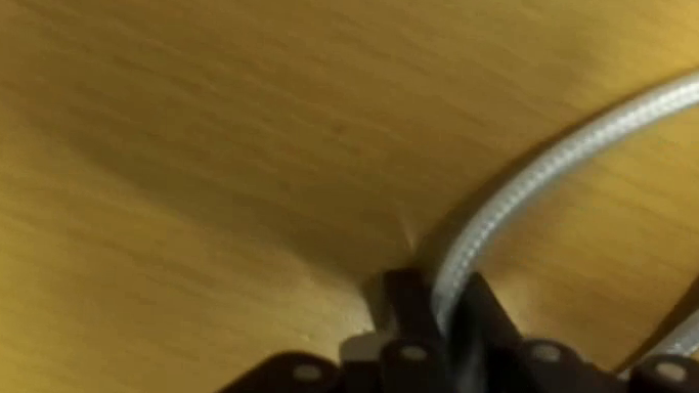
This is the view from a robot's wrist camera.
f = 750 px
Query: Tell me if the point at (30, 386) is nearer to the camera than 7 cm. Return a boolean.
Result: false
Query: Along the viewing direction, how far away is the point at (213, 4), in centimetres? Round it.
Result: Depth: 15 cm.
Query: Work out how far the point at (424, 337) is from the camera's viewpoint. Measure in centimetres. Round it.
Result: Depth: 14 cm.
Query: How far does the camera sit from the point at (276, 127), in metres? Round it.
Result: 0.16 m or so.
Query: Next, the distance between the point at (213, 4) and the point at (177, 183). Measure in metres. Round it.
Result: Around 0.04 m.
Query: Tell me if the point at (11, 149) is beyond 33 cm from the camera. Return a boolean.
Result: false
